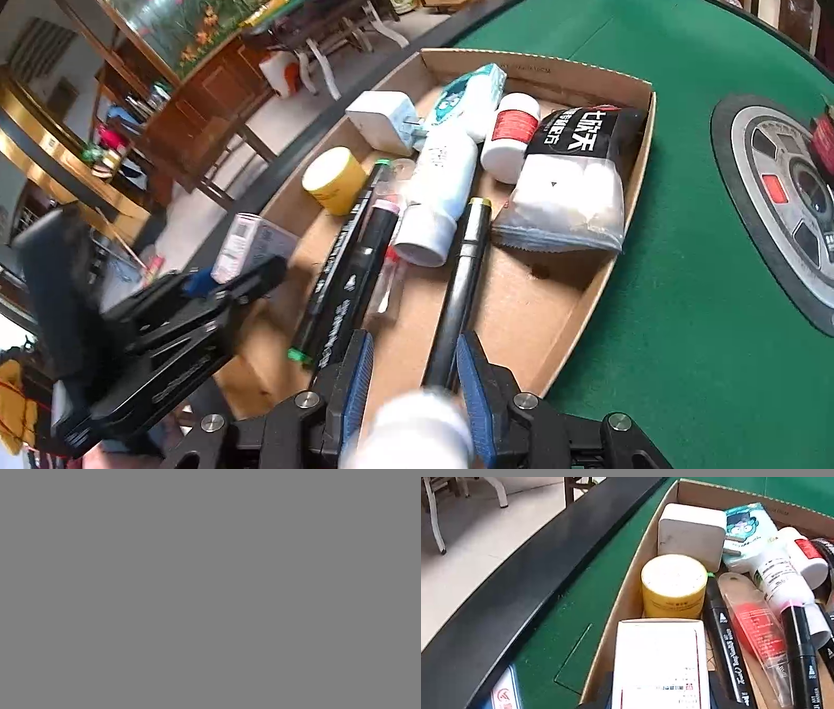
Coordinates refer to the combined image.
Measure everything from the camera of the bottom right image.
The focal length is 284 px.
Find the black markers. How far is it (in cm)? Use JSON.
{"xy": [730, 646], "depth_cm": 16.1}
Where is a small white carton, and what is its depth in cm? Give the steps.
Position in the image: (661, 676)
Edge pixels: (613, 677), (708, 677)
Span in the image = 708 - 613 = 95 px
Actual span ≈ 3.4 cm
Distance from the camera = focal length · actual span / span in the image = 284 · 3.4 / 95 = 10.2 cm
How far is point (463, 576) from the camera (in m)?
1.229
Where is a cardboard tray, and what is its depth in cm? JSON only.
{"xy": [774, 503], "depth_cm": 26.3}
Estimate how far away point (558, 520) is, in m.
0.258
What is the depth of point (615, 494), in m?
0.302
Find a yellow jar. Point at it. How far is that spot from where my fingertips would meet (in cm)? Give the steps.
Where the fingertips would meet: pixel (661, 679), depth ≈ 13.1 cm
Yellow jar: pixel (673, 586), depth ≈ 16.4 cm
Forward = object depth - fingertip depth = 16.4 - 13.1 = 3.3 cm
Right of the fingertips ≈ 0.7 cm
Down from the fingertips ≈ -4.6 cm
Distance = √(forward² + right² + down²) = √(3.3² + 0.7² + (-4.6)²) = 5.7 cm
